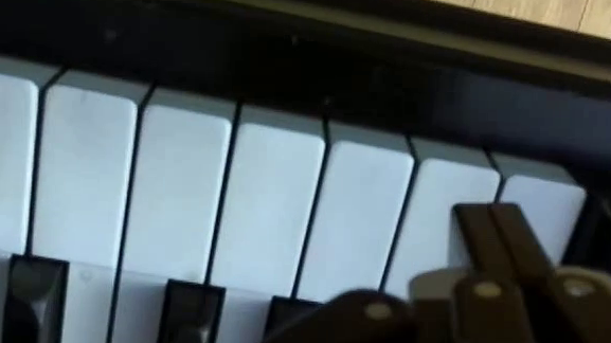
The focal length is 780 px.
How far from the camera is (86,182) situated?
206 millimetres

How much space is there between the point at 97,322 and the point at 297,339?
0.125m

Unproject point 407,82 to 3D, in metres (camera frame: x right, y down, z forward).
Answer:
(0.028, -0.025, 0.214)

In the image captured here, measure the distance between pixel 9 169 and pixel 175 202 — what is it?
1.68 inches

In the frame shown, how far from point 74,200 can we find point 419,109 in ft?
0.317

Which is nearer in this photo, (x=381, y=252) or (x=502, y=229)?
(x=502, y=229)

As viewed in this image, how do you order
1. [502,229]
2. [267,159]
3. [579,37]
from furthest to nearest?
[579,37] → [267,159] → [502,229]

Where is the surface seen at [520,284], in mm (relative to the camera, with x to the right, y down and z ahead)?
(37, 20, 133)

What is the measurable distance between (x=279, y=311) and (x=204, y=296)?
0.021 m

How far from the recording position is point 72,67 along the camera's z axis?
21.3 cm

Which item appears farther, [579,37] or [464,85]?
[579,37]

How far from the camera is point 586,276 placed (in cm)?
12.8

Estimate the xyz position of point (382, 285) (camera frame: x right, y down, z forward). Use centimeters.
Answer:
(2.2, 3.2, 22.0)

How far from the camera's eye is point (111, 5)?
20.7 centimetres

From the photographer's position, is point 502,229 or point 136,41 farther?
point 136,41

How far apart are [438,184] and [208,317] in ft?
0.240

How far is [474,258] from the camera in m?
0.139

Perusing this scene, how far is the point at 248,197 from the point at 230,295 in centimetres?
3.1

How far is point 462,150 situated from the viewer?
0.712 ft

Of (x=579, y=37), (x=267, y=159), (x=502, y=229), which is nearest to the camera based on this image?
(x=502, y=229)

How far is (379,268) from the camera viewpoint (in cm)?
21.8

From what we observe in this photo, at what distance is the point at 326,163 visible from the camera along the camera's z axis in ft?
0.679

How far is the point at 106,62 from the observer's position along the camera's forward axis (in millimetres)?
212
